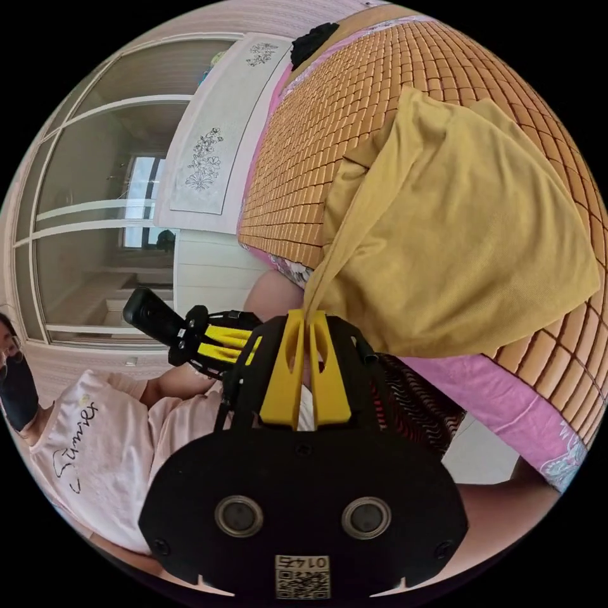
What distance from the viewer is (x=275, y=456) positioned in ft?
0.137

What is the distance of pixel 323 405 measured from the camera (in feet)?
0.206

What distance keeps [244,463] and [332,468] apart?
0.026 metres

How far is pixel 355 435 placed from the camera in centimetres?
4.7

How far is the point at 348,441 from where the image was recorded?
0.045m

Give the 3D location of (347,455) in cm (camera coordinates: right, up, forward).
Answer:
(1.3, -4.3, 4.2)

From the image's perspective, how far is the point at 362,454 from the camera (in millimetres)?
41

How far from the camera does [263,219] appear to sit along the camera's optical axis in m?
0.439

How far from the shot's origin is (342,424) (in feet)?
0.187

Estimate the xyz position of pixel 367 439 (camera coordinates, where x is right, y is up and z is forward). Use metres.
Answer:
(0.020, -0.040, 0.045)

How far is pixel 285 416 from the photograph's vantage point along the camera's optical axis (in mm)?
58

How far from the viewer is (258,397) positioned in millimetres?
64

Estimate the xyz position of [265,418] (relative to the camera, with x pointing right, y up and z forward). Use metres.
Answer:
(-0.014, -0.040, 0.058)
